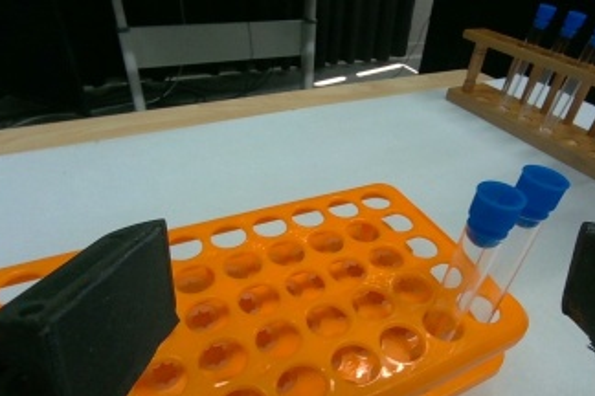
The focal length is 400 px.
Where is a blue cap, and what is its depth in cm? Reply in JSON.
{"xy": [500, 200], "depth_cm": 13.0}
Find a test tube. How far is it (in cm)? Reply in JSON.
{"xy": [537, 35], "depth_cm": 42.3}
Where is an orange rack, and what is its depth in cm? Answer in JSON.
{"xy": [302, 356], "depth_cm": 15.4}
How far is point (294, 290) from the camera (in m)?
0.186
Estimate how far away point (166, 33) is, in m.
1.517
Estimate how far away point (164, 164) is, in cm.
34.1
